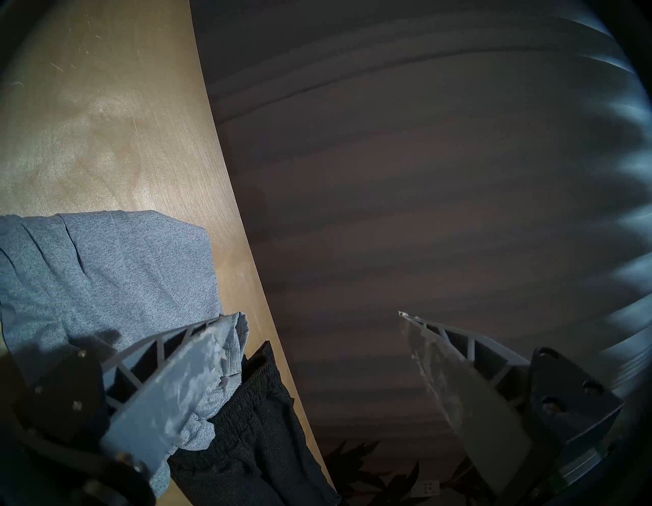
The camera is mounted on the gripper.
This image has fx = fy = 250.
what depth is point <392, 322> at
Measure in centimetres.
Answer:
95.3 centimetres
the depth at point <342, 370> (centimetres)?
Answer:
107.0 centimetres
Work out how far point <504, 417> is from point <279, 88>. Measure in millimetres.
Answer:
964 millimetres
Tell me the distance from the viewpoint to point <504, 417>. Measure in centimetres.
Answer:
5.2 centimetres
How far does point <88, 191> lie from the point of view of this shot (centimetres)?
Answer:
17.5 centimetres
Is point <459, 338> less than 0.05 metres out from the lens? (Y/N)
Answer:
N
